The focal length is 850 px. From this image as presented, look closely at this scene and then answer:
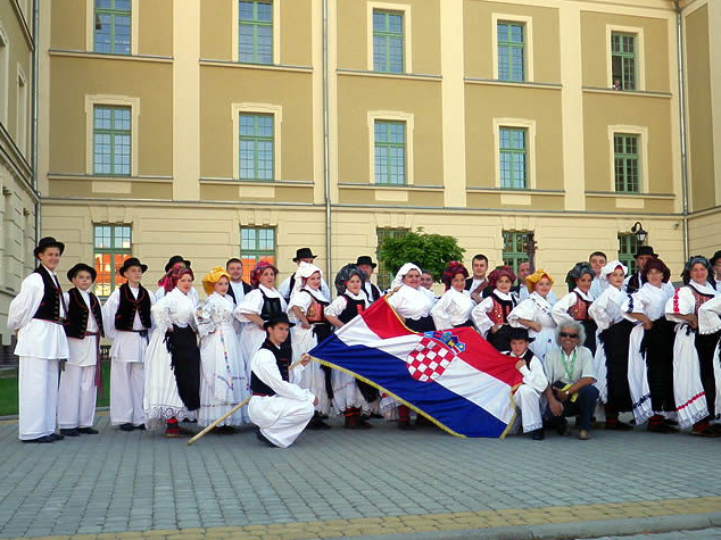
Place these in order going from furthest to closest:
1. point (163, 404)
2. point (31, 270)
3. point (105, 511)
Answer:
point (31, 270) > point (163, 404) > point (105, 511)

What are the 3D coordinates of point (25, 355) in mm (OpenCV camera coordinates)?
(-3784, 966, 9659)

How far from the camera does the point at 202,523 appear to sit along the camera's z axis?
5.47m

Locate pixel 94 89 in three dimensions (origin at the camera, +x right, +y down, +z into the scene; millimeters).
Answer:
(-8409, -5725, 27252)

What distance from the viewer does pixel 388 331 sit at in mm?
10563

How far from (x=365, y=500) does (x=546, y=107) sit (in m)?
26.3

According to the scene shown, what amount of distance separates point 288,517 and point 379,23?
26060 millimetres

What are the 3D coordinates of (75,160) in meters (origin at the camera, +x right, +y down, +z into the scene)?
(-8.97, -3.43, 27.05)

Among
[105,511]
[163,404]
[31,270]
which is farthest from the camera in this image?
[31,270]

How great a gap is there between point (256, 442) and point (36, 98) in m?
20.4

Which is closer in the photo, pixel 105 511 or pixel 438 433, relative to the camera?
pixel 105 511

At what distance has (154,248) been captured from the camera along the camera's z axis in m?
27.3

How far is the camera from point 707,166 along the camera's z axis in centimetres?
3022

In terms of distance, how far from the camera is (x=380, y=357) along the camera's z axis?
34.2 ft

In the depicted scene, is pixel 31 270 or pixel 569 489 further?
pixel 31 270

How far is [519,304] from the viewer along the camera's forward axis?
10.9 metres

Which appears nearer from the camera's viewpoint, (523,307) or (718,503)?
(718,503)

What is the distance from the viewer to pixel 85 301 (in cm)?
1071

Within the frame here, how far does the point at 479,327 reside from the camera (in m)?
11.0

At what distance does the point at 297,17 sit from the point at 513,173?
923 cm

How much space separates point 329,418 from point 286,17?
1941cm

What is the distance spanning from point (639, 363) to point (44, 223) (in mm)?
21222

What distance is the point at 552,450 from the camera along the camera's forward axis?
8719 millimetres
